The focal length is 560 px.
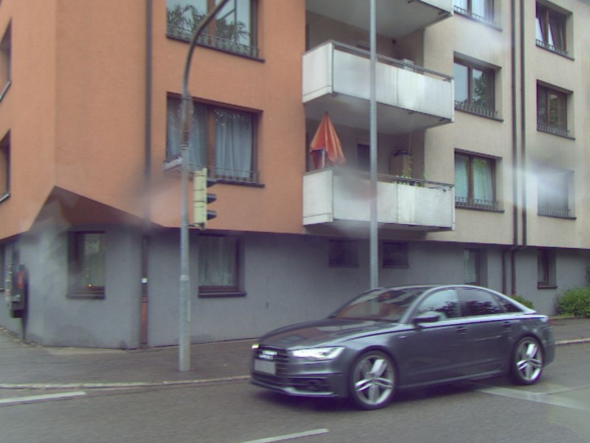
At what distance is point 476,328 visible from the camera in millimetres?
7710

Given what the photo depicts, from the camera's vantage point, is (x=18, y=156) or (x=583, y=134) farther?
(x=583, y=134)

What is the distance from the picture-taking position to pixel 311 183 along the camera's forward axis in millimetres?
12859

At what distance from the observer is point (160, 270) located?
11.4 m

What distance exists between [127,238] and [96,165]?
157 cm

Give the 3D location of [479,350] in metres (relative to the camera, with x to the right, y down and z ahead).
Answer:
(2.43, 1.65, 7.43)

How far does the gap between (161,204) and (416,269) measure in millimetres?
8122

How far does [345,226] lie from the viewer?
1400cm

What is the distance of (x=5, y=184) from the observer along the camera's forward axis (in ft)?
48.2

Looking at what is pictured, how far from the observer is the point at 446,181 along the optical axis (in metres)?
14.9

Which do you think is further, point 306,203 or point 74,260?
point 306,203

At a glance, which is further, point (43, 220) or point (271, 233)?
point (271, 233)

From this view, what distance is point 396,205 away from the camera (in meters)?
13.7

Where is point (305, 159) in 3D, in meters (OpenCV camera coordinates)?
(0.25, -1.53, 14.65)

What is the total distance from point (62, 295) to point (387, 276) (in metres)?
8.42

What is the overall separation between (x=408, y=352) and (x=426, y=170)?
9.82 metres

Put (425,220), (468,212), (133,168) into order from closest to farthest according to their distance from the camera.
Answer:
(133,168), (425,220), (468,212)

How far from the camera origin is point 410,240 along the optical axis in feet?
52.6

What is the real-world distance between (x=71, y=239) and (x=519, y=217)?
1387cm

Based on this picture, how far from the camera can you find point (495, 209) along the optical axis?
17.9m

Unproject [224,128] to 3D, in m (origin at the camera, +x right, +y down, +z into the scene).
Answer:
(-1.60, -2.02, 12.66)

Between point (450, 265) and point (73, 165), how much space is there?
37.5 feet

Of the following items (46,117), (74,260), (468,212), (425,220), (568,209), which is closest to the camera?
(46,117)
